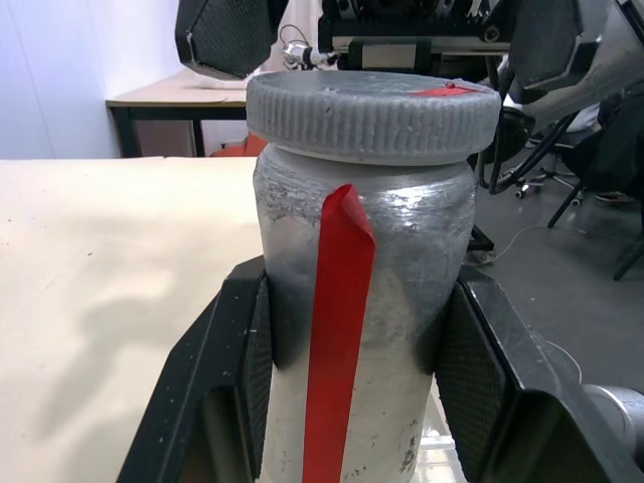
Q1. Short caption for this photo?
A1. Gripper holding a grey-lidded container

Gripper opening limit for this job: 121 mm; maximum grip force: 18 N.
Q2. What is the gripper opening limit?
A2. The gripper opening limit is 121 mm.

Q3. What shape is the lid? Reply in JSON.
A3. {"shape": "round"}

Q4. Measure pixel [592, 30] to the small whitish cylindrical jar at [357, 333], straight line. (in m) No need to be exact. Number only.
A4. 0.07

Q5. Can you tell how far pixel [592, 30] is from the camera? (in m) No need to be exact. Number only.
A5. 0.07

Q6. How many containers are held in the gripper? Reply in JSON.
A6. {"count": 1}

